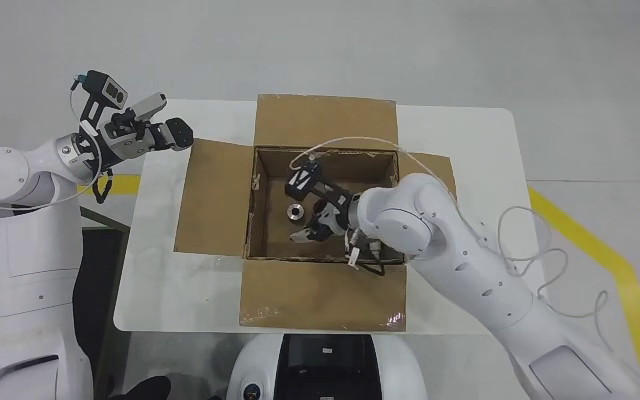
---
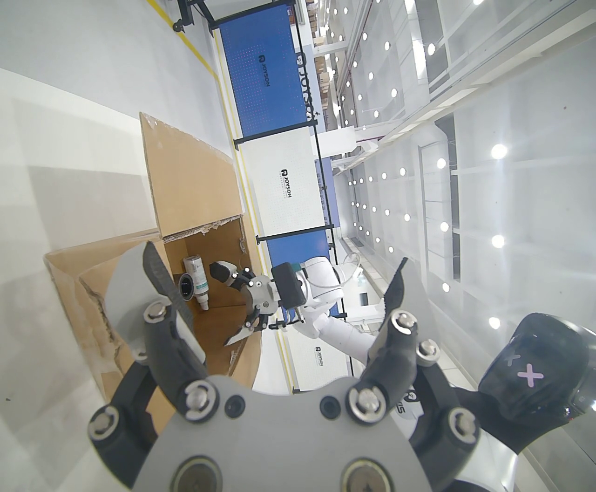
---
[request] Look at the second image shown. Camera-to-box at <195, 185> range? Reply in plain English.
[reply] Looks like 0.28 m.
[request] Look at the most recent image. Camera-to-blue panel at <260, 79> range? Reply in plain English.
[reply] About 2.79 m from the camera.
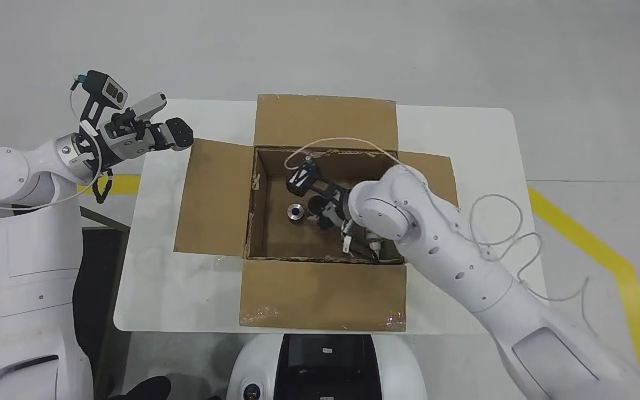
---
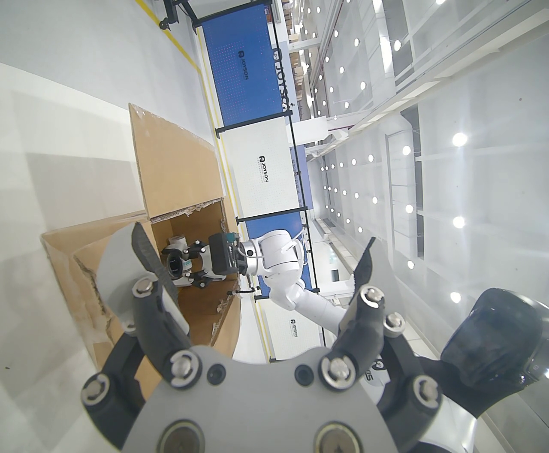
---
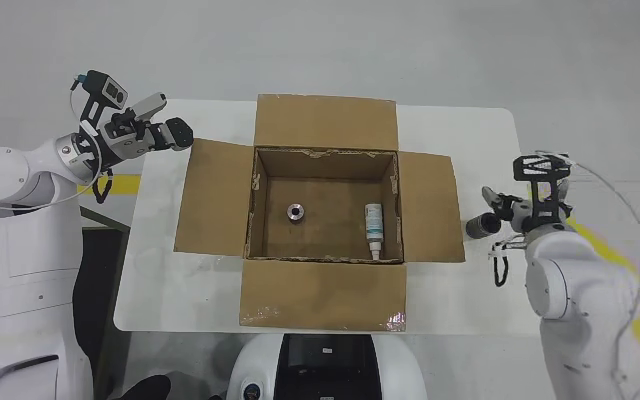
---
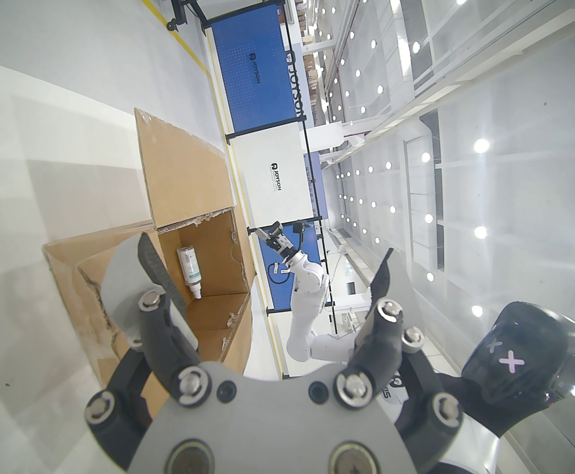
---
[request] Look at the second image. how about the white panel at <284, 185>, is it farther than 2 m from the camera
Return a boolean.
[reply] true
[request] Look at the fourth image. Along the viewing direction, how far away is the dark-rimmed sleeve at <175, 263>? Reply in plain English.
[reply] Maybe 0.40 m.
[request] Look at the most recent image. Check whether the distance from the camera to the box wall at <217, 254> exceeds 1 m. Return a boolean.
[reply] false
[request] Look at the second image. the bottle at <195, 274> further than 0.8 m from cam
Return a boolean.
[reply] false
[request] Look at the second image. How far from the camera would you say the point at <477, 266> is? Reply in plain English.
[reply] Maybe 4.27 m.
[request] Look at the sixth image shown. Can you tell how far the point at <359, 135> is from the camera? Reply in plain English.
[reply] About 5.87 m from the camera.
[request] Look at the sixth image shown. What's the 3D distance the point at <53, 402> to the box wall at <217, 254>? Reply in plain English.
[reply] Looks like 0.37 m.
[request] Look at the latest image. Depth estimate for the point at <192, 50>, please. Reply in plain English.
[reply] The point at <192, 50> sits about 2.37 m away.
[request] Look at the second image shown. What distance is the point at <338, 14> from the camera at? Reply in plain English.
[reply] The point at <338, 14> sits about 5.57 m away.
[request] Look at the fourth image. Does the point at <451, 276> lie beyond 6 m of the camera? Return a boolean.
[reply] false
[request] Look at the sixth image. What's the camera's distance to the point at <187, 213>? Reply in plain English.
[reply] Somewhere near 0.26 m.
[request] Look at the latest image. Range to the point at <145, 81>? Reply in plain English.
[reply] Roughly 1.47 m from the viewpoint.
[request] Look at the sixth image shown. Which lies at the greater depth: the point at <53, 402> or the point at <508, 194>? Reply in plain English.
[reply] The point at <508, 194>, by depth.
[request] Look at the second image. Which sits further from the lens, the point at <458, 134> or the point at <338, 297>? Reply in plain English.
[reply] The farther one is the point at <458, 134>.
